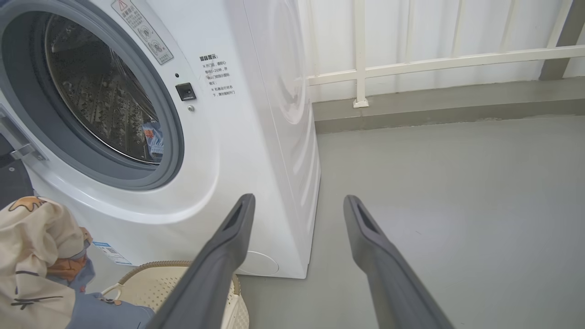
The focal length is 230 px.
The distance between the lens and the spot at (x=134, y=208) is forty-seven centimetres.
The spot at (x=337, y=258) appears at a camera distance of fifty-five centimetres.
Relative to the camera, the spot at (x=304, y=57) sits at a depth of fifty-six centimetres.
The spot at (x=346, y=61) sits ninety-five centimetres from the camera.
